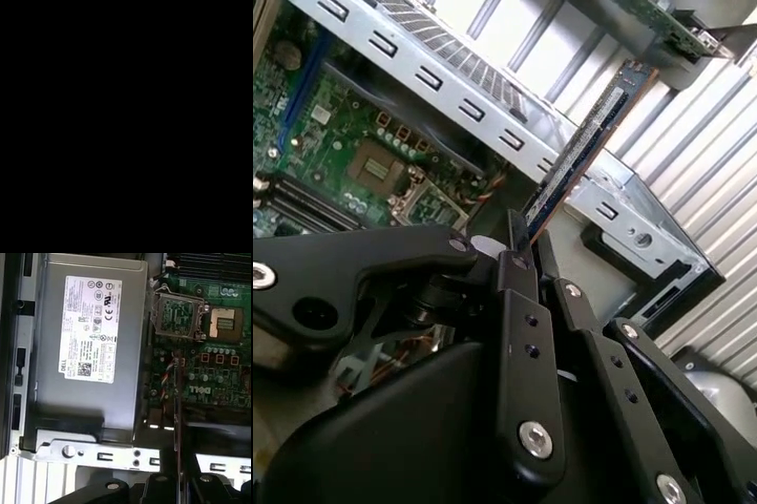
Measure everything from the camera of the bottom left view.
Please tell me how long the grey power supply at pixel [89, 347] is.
approximately 120mm
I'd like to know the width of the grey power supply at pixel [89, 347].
approximately 81mm
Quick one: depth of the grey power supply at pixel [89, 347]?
approximately 226mm
